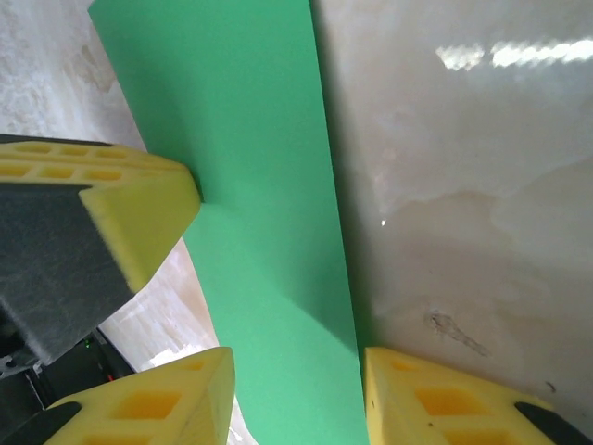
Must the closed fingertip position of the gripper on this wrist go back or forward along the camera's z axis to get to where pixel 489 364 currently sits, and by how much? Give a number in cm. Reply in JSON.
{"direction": "back", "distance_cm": 2.1}

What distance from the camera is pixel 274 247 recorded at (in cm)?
10.6

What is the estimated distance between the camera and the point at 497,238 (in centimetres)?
6.2

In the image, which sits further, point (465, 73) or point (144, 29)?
point (144, 29)

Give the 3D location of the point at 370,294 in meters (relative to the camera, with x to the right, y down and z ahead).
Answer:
(0.018, 0.016, 0.089)

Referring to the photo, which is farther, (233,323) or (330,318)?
(233,323)

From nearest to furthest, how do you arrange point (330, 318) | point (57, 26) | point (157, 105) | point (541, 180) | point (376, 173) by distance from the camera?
point (541, 180), point (376, 173), point (330, 318), point (157, 105), point (57, 26)

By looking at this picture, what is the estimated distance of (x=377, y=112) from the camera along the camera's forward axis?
0.229 ft

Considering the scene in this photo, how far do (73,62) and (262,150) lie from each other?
0.139m

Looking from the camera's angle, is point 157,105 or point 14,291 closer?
point 14,291

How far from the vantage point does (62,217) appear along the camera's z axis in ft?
0.285

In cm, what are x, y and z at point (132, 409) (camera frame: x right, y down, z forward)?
(-3.2, 3.5, 7.0)

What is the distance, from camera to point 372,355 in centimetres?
8.4

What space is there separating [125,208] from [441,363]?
0.087 metres

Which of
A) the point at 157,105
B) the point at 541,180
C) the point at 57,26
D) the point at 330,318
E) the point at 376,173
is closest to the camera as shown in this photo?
the point at 541,180

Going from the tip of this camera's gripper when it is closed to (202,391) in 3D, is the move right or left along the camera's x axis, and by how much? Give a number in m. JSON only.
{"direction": "left", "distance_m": 0.018}

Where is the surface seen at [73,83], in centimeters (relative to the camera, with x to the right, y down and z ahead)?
(-11.4, -7.3, 18.3)

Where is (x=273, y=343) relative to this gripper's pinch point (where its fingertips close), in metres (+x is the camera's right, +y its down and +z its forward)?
(-0.009, 0.006, 0.034)

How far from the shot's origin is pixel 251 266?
0.392 ft

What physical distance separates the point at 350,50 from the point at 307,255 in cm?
5.0

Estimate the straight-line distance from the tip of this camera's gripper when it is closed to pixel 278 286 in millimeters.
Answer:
26

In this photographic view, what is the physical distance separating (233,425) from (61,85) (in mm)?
208

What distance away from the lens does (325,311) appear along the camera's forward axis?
100 mm

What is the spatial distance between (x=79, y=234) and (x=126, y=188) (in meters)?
0.017

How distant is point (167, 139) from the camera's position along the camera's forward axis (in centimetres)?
12.9

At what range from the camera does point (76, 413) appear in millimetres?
61

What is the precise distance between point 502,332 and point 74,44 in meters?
0.198
